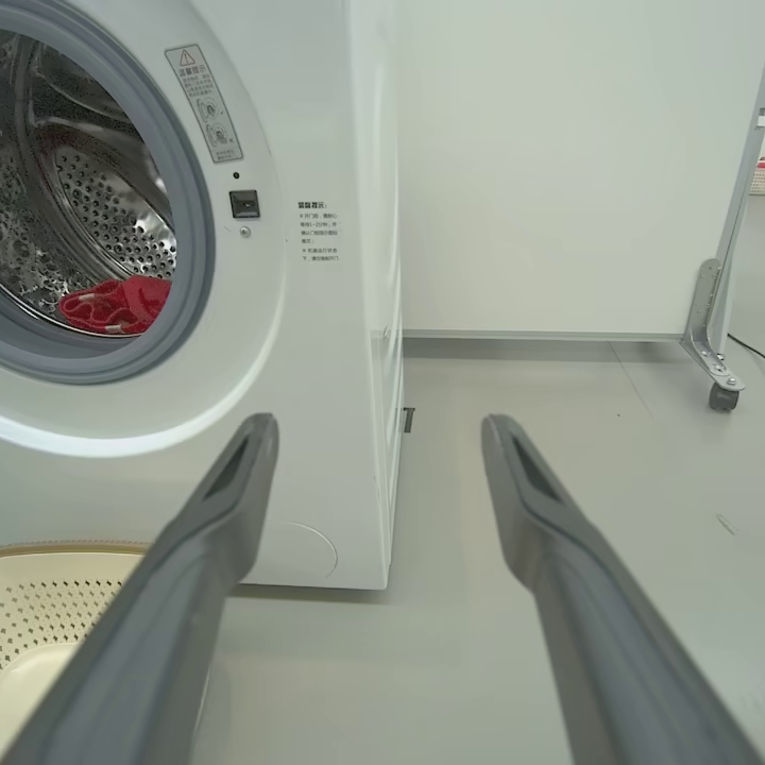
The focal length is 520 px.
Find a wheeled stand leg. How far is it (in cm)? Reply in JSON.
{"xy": [725, 391], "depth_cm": 88.8}
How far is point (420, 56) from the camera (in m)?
0.816
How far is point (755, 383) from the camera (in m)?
0.981
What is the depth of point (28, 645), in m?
0.567
